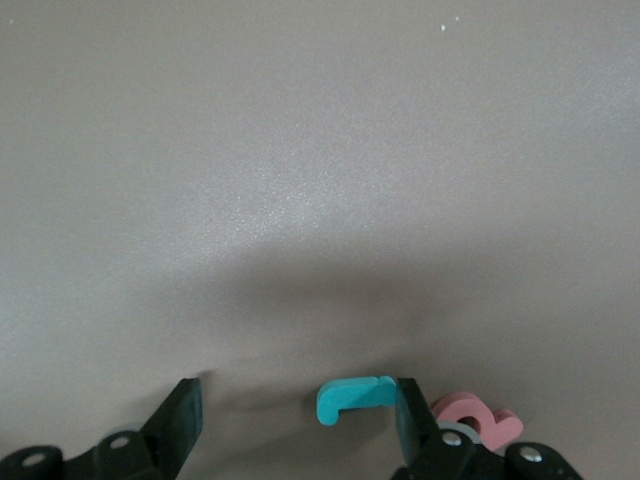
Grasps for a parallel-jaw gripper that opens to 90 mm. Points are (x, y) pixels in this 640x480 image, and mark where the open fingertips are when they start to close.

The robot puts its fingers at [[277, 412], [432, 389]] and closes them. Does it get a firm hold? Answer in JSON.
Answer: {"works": true}

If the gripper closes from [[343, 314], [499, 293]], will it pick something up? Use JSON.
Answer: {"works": false, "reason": "misses"}

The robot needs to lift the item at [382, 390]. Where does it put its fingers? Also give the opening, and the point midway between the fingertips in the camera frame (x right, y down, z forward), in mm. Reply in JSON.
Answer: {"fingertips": [[284, 437], [424, 357]], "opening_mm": 65, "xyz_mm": [13, 62, 156]}

